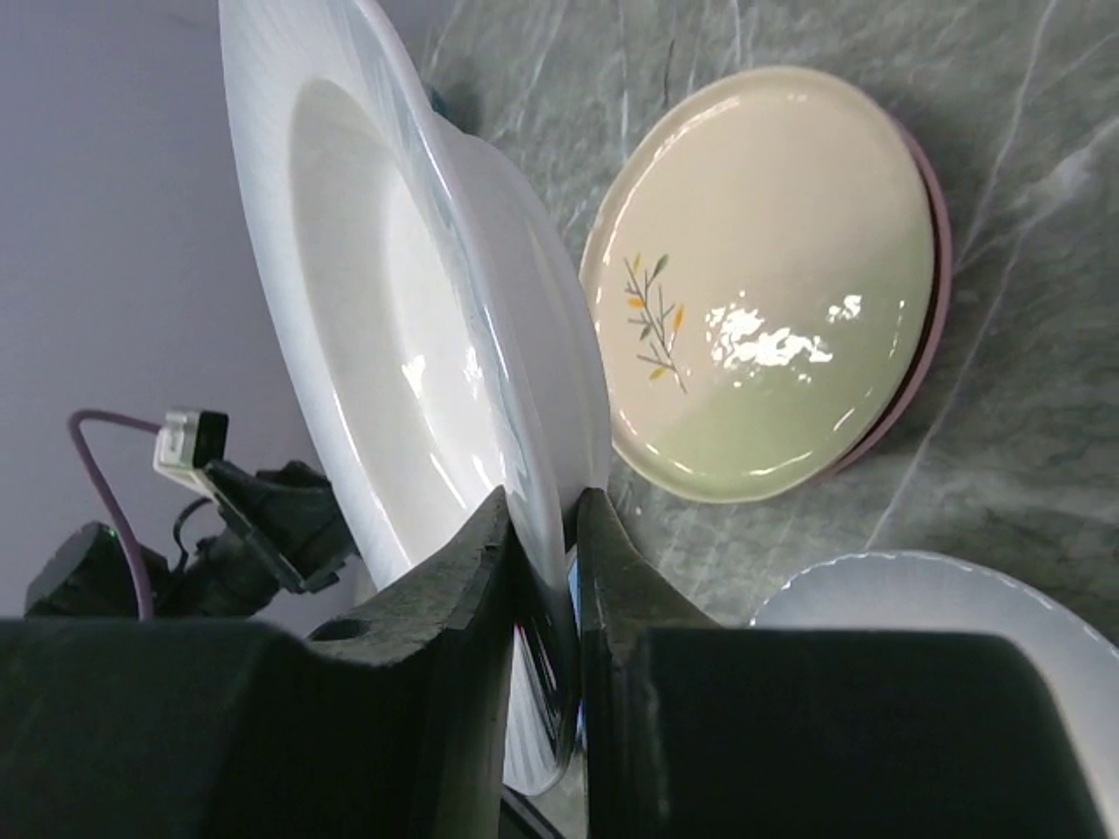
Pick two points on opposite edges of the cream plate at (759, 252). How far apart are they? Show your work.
Actual size ≈ 20.0 cm
Edges: (724, 80), (801, 482)
Apparent size = √((801 - 724)² + (482 - 80)²) = 409 px
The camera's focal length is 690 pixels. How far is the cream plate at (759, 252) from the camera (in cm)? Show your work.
Distance from the camera = focal length · actual size / apparent size = 690 · 20.0 / 409 = 33.7 cm
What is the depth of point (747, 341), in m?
0.330
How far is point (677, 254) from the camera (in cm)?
36.7
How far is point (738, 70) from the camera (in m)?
0.388
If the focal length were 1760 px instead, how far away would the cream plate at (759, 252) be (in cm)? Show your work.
Distance from the camera = focal length · actual size / apparent size = 1760 · 20.0 / 409 = 86.1 cm
